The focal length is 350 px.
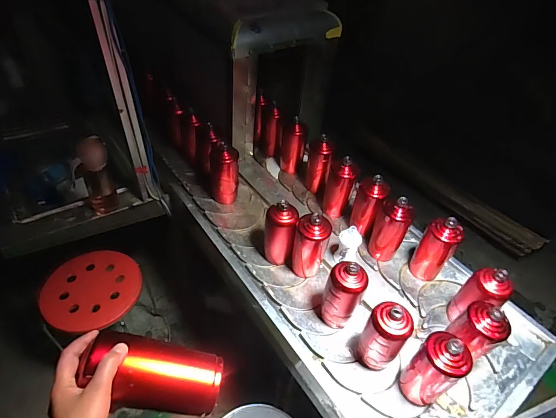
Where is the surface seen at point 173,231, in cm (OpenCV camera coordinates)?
(-46.0, 9.7, 154.7)

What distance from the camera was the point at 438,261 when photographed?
0.913 metres

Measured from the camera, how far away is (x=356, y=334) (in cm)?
80.9

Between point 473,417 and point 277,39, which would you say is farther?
point 277,39

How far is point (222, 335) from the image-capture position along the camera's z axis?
162.5 centimetres

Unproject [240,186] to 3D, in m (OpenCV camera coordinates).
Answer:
(-0.124, -0.075, 1.173)

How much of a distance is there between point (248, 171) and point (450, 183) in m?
1.483

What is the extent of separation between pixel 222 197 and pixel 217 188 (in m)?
0.030

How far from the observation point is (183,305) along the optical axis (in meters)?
1.610

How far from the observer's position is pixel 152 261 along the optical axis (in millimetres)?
1549

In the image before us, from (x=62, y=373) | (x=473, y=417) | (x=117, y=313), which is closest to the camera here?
(x=62, y=373)

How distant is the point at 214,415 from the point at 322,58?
1393mm

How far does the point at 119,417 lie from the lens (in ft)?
3.962

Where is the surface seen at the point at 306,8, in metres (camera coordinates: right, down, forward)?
(0.100, -0.711, 1.251)

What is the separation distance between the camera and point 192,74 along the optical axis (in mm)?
1289

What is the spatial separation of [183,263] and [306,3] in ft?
3.815

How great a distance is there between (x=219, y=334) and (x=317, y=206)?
86.3cm

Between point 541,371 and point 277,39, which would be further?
point 277,39

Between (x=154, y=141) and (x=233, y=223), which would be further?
(x=154, y=141)

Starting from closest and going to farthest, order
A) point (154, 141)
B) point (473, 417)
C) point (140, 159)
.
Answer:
point (473, 417), point (140, 159), point (154, 141)

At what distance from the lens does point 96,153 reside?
3.147ft

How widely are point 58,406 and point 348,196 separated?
833mm

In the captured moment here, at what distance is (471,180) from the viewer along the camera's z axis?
203.2 centimetres
